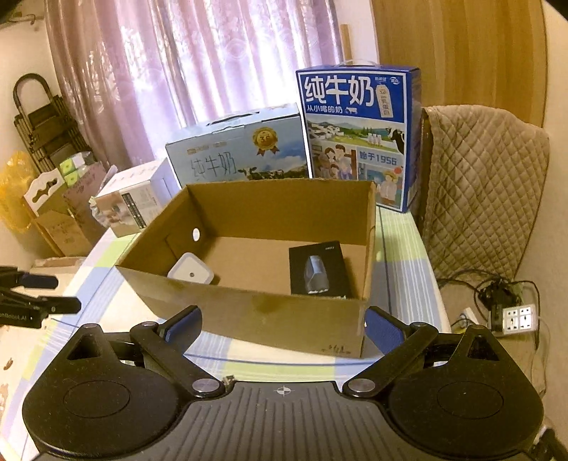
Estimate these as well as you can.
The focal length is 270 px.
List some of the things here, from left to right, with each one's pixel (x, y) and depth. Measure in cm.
1. open cardboard box: [65, 220], 94.8 cm
2. pink curtain: [132, 74], 113.1 cm
3. white cardboard box: [134, 197], 54.1 cm
4. open cardboard box: [245, 232], 50.3 cm
5. light blue milk carton: [268, 143], 47.2 cm
6. small black box: [319, 269], 36.4 cm
7. dark blue milk carton: [362, 122], 42.3 cm
8. beige quilted chair: [484, 171], 47.2 cm

